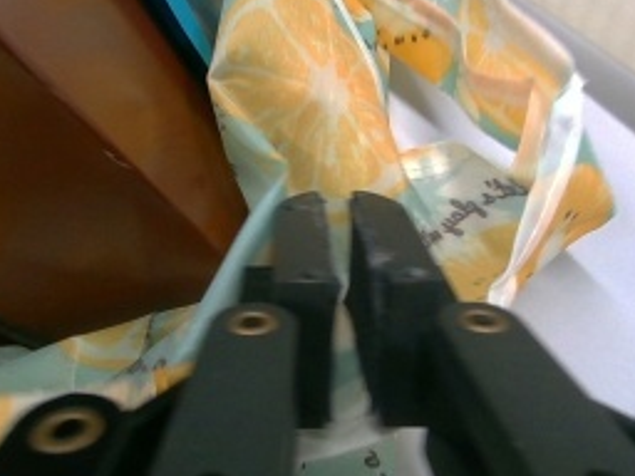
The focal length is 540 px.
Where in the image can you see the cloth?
(313, 85)

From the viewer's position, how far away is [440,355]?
6.7 centimetres

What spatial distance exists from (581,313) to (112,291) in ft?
0.333

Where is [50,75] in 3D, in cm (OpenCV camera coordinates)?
(-3.4, -2.1, 6.6)

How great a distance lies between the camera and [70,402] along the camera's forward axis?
5.9cm

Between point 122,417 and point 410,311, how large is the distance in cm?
3.8

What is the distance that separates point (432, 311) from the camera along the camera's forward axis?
7.4 centimetres

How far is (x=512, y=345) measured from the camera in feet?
0.209

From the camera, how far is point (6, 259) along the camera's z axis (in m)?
0.094

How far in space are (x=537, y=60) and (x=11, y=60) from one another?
92mm

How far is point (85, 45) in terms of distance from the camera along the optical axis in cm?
7.0

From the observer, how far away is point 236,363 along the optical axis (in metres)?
0.061

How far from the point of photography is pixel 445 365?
6.6cm

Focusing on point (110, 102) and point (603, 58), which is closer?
point (110, 102)

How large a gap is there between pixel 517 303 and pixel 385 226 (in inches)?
2.30

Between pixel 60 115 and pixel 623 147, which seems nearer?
pixel 60 115

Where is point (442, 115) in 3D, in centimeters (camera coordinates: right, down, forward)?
(3.7, -3.7, 16.0)

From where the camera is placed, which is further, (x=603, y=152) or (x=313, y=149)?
(x=603, y=152)

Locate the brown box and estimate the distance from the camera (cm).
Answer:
(3,112), 6.7 cm
